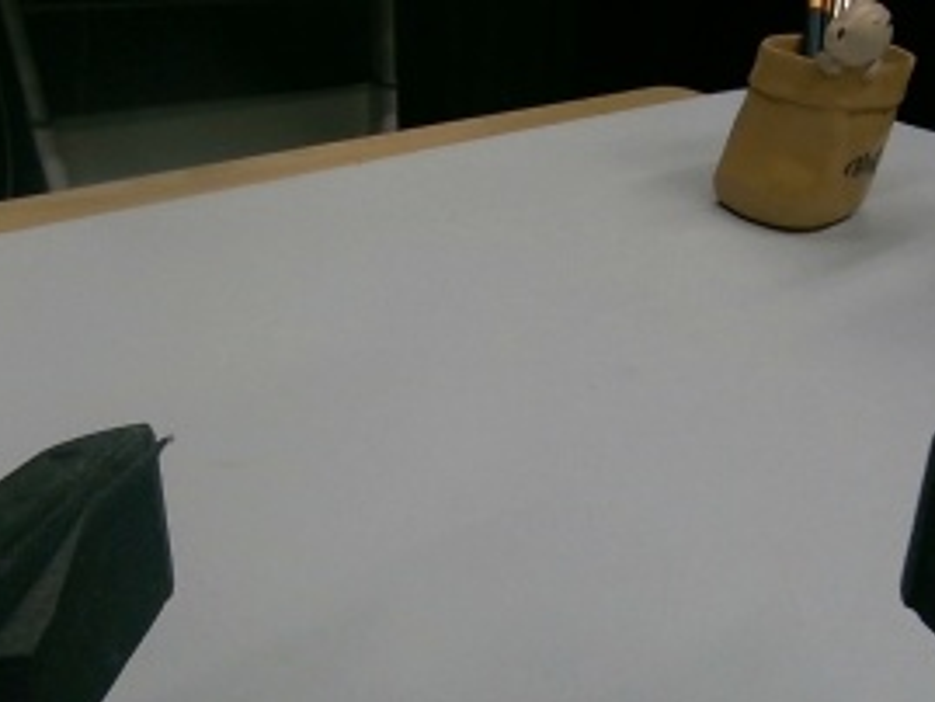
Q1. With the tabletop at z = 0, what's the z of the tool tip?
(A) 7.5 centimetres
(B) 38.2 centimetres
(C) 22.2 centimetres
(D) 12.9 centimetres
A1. A

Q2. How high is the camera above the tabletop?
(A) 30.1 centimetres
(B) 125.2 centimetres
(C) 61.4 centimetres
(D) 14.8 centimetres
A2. D

